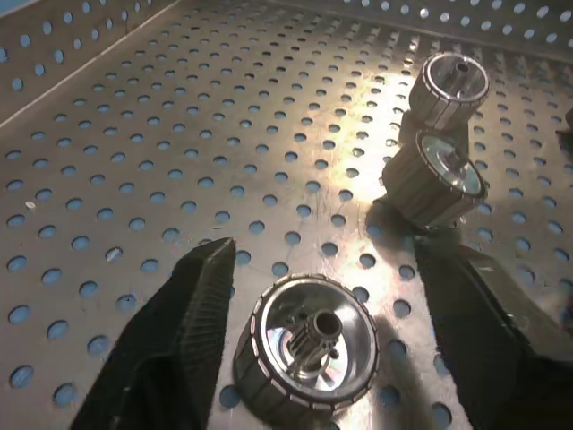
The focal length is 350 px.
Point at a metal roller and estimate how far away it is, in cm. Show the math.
Position in the image: (450, 89)
Edge pixels: (418, 77), (479, 106)
Apparent size = √((479 − 418)² + (106 − 77)²) = 68 px
True size ≈ 3.4 cm
Depth = focal length × true size / apparent size = 350 × 3.4 / 68 = 17.5 cm
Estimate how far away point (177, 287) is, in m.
0.077
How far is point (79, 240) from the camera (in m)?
0.134
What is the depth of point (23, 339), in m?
0.110
